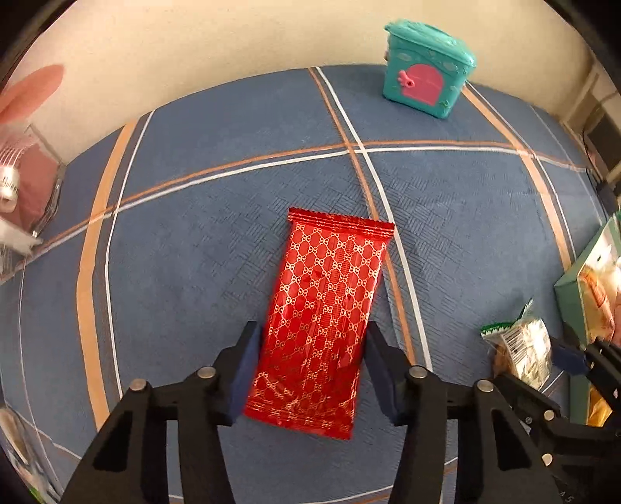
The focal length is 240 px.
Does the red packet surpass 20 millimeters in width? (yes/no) Yes
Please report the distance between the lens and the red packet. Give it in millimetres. 104
